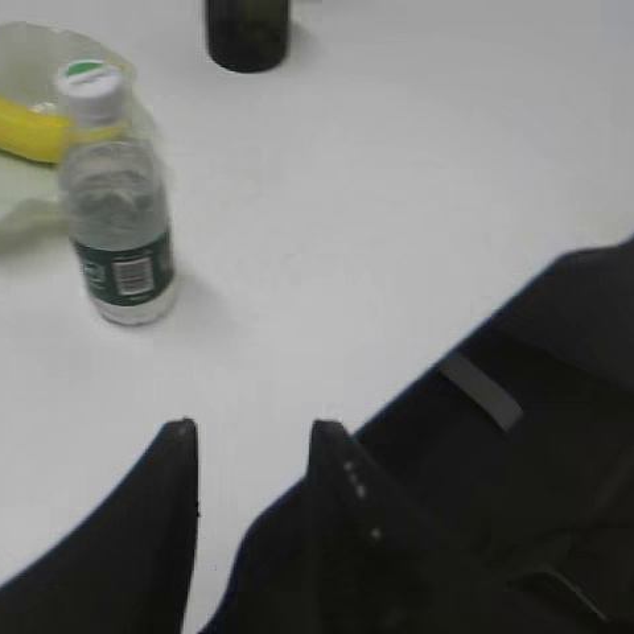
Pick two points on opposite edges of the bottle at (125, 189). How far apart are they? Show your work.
True size ≈ 5.5 cm
Opposite edges: (61, 199), (163, 184)
Size in pixels = √((163 − 61)² + (199 − 184)²) = 103 px
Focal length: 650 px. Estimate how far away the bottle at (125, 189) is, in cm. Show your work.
Depth = focal length × true size / size in pixels = 650 × 5.5 / 103 = 34.7 cm
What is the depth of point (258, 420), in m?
0.391
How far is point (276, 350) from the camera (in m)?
0.420
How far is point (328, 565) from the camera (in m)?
0.098
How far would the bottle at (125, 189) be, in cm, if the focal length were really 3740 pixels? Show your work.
Depth = focal length × true size / size in pixels = 3740 × 5.5 / 103 = 199.7 cm
